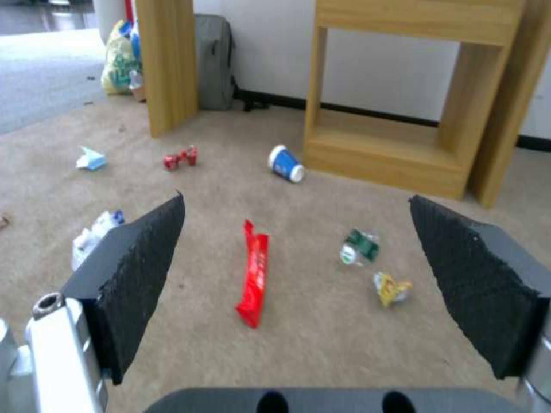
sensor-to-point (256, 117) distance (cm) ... 149
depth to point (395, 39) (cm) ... 139
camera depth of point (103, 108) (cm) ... 147
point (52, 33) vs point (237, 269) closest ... point (237, 269)
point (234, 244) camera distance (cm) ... 74
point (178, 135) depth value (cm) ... 125
